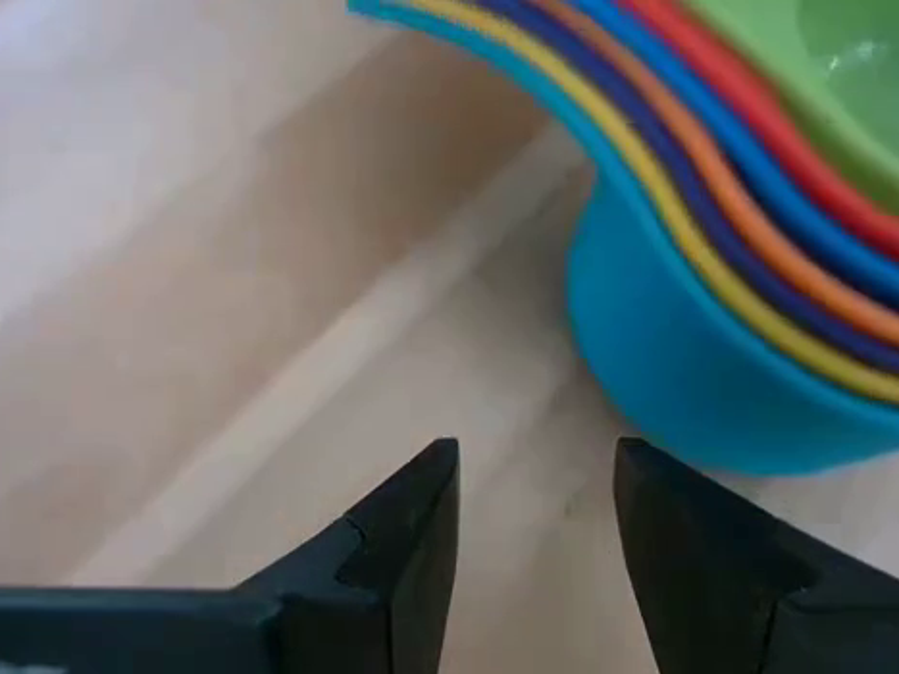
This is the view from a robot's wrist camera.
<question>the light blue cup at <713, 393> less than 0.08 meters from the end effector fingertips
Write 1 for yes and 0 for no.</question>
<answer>1</answer>
